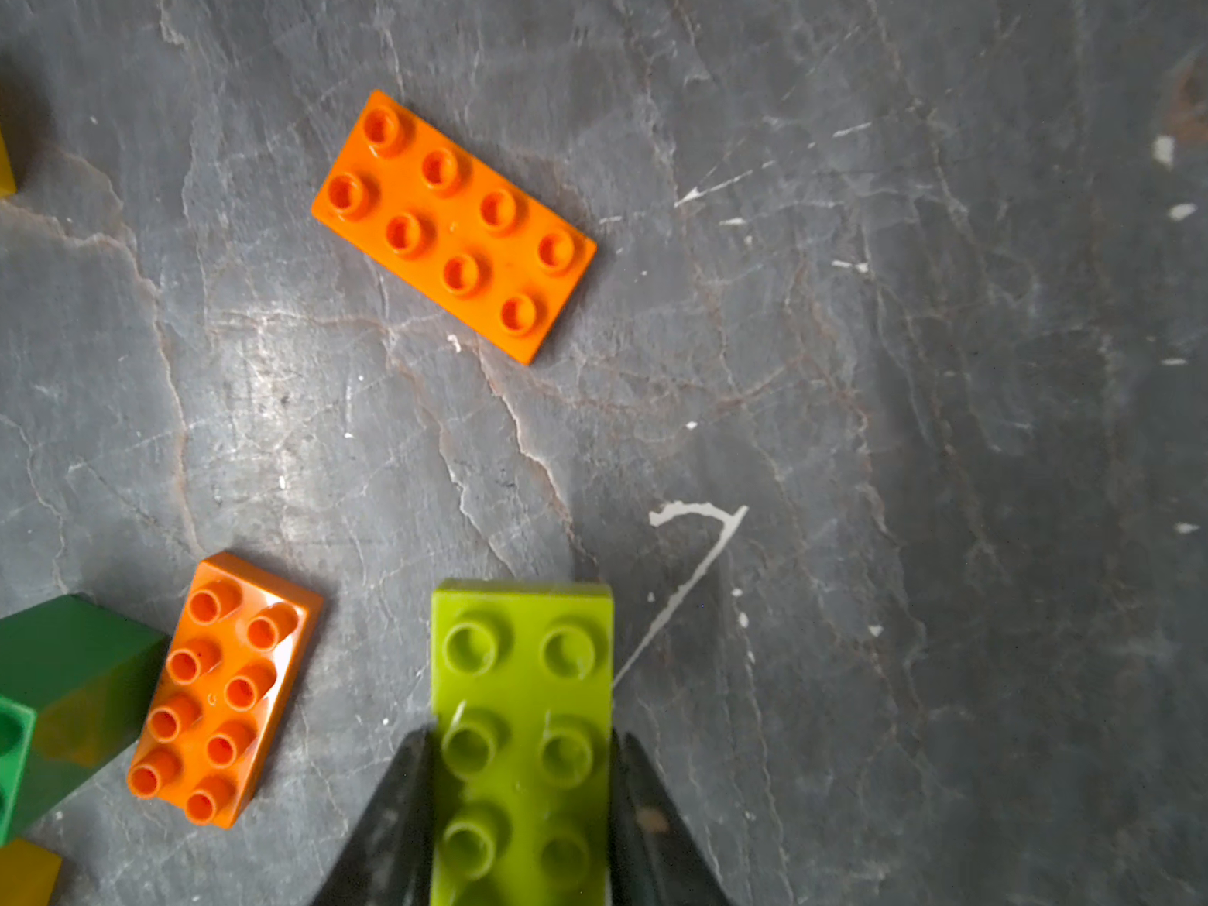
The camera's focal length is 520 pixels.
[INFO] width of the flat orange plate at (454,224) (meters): 0.03
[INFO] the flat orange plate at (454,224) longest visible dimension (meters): 0.06
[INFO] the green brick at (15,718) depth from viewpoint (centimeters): 11
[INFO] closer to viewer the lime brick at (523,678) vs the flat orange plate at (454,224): lime brick
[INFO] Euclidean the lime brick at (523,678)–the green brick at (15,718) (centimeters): 11
